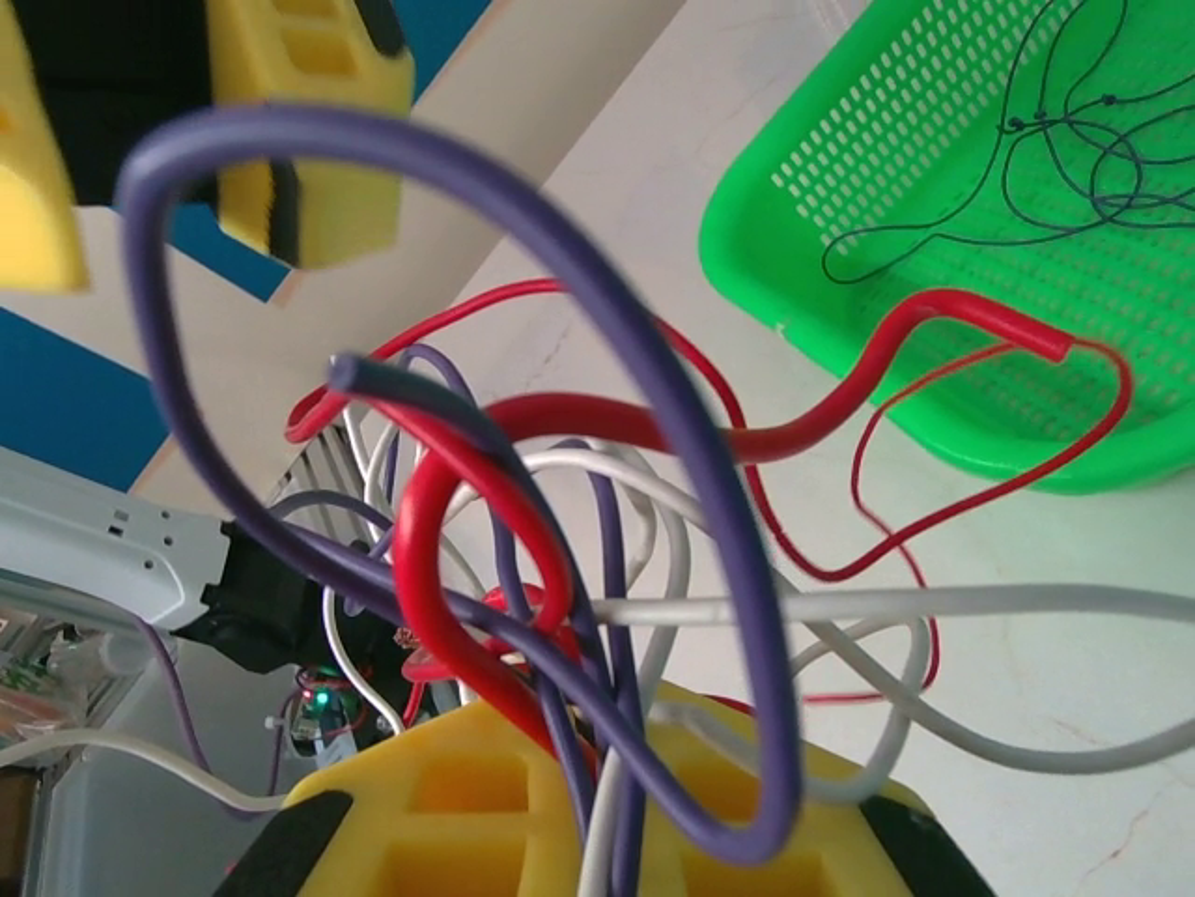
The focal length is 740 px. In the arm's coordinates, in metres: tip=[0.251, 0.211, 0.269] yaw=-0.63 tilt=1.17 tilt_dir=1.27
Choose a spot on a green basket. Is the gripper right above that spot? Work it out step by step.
Green basket: at (841, 187)
Spot straight below the gripper: (1031, 859)
Error right in the image ≈ 0.010 m (measured in the arm's xy plane; from this camera angle, the point appears left of the landing spot)
Error up in the image ≈ 0.323 m
Image right, in the arm's axes = (cos(yaw), sin(yaw)) = (cos(-0.63), sin(-0.63)) = (0.808, -0.589)
Image up, in the arm's axes = (-sin(yaw), cos(yaw)) = (0.589, 0.808)
Move = error right · image right + error up · image up = 0.010 · (0.808, -0.589) + 0.323 · (0.589, 0.808) = (0.198, 0.255) m
New position = tip + move = (0.251, 0.211) + (0.198, 0.255) = (0.449, 0.466) m
Distance to move = √(0.198² + 0.255²) = 0.323 m
Lined up (within 0.02 m)? 0.323 ≥ 0.02, so no
